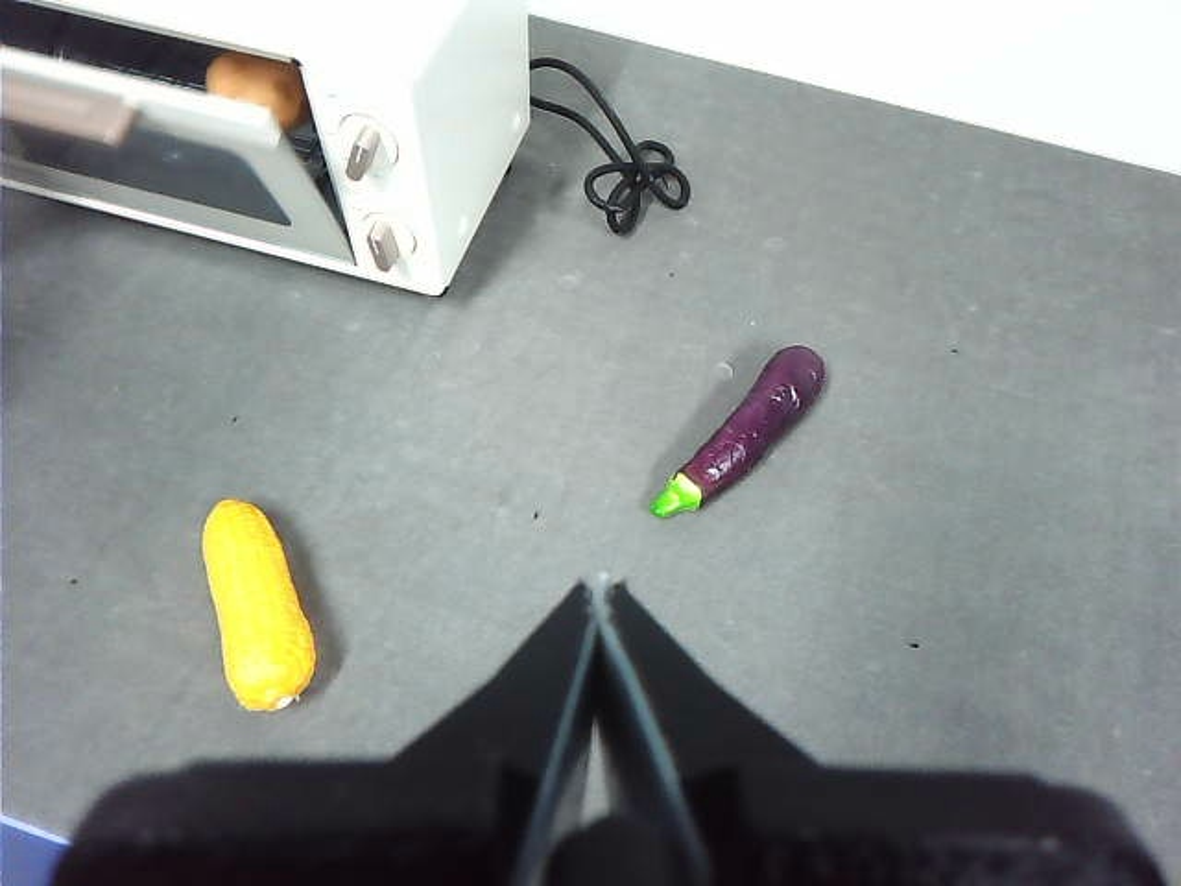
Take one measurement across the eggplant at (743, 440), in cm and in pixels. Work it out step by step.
Physical span ≈ 3.3 cm
Edge pixels: (723, 423), (761, 455)
Span in the image = √((761 − 723)² + (455 − 423)²) = 50 px
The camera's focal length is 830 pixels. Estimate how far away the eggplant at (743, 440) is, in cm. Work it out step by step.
Depth = focal length × physical span ÷ span in the image = 830 × 3.3 ÷ 50 = 54.8 cm
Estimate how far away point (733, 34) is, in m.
0.795
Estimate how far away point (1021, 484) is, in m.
0.576
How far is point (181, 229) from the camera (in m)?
0.621
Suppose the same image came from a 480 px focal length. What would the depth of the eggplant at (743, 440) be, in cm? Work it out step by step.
Depth = focal length × physical span ÷ span in the image = 480 × 3.3 ÷ 50 = 31.7 cm
